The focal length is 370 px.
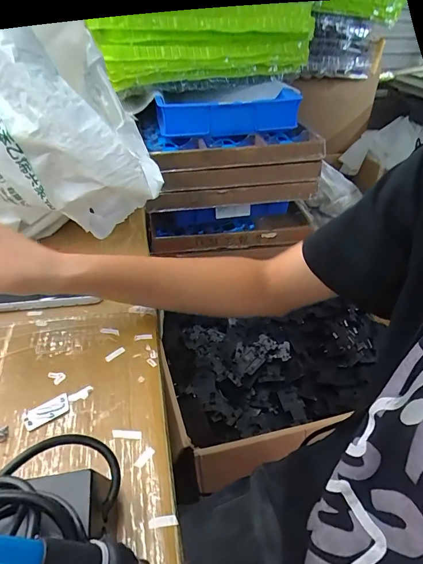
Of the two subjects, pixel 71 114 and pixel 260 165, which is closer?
pixel 71 114

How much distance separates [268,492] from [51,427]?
282 millimetres

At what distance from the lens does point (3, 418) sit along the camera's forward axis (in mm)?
290

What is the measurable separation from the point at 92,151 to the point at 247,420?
0.600 meters

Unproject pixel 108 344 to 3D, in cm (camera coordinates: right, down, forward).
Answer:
(-10.0, 6.1, 35.5)

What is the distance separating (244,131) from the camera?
955 millimetres

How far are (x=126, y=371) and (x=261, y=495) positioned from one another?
0.245 m

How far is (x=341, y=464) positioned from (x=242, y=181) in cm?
74.8

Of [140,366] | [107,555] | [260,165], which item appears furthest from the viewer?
[260,165]

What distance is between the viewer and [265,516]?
42.0 cm

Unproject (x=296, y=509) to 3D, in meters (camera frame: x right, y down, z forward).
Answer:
(0.094, 0.253, 0.408)

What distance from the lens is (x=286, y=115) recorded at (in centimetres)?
96.5

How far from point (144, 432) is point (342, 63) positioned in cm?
180.5

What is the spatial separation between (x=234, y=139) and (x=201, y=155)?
0.131 meters

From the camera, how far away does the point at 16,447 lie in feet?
0.902

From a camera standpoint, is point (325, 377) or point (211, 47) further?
point (211, 47)

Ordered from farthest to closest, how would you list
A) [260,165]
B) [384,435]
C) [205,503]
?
1. [260,165]
2. [205,503]
3. [384,435]

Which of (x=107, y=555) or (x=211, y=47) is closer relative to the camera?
(x=107, y=555)

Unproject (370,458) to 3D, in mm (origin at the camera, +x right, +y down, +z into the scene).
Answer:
(127, 141, 293)

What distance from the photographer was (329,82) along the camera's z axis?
168.5cm

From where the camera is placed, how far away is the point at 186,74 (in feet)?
3.283

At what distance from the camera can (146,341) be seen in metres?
0.364

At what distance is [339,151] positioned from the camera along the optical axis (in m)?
1.870
